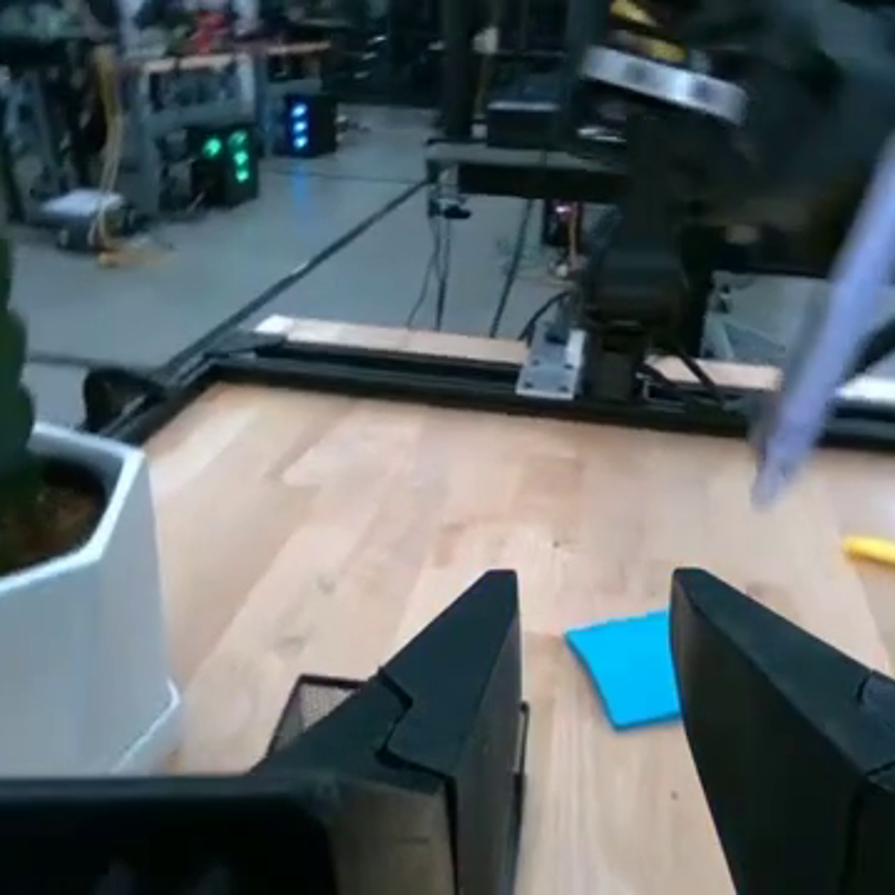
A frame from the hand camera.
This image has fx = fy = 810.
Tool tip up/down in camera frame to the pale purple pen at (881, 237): up
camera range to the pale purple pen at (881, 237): 0.177m
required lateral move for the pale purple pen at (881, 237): right
